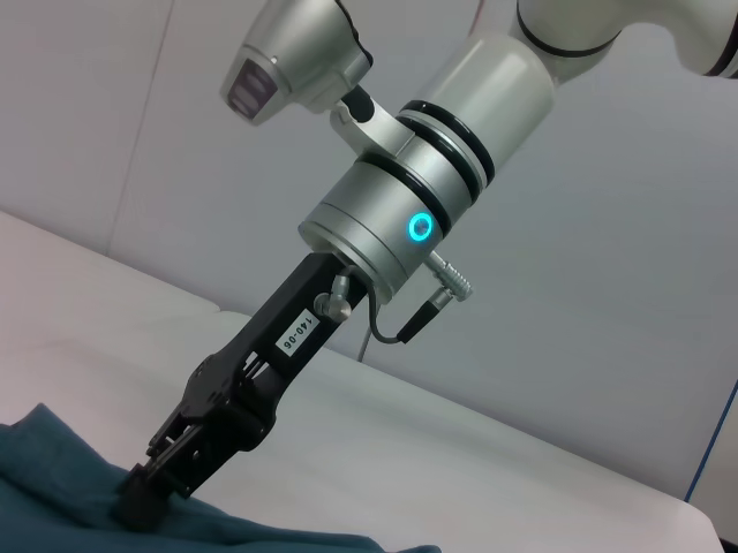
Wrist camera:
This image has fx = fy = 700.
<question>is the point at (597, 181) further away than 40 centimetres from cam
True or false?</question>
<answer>true</answer>
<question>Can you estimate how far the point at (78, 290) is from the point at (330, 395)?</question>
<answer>30.7 centimetres</answer>
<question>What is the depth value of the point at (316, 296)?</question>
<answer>38.0 centimetres</answer>
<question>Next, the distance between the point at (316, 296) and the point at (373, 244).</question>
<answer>4.2 centimetres</answer>
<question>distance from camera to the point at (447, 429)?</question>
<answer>73.8 centimetres</answer>
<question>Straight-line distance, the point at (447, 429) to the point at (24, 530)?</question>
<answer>46.7 centimetres</answer>
